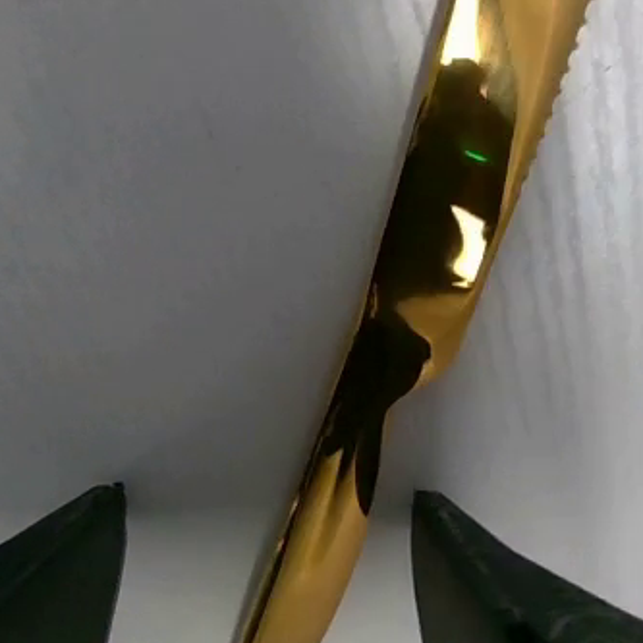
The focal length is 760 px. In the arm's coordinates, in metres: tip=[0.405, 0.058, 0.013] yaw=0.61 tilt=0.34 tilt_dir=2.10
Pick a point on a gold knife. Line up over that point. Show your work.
Gold knife: at (512, 6)
Where the gripper would land: (263, 502)
Gap right in the picture ≈ 0.035 m
Gap up in the picture ≈ 0.087 m
Picture right, in the arm's axes = (cos(yaw), sin(yaw)) = (cos(0.61), sin(0.61)) = (0.820, 0.573)
Picture up, in the arm's axes = (-sin(yaw), cos(yaw)) = (-0.573, 0.820)
Move = gap right · picture right + gap up · picture up = 0.035 · (0.820, 0.573) + 0.087 · (-0.573, 0.820) = (-0.021, 0.091) m
Goal = tip + move = (0.405, 0.058) + (-0.021, 0.091) = (0.384, 0.149) m
Length of the move = √((-0.021)² + 0.091²) = 0.093 m
Lined up before the move (within 0.02 m)? 0.093 ≥ 0.02, so no
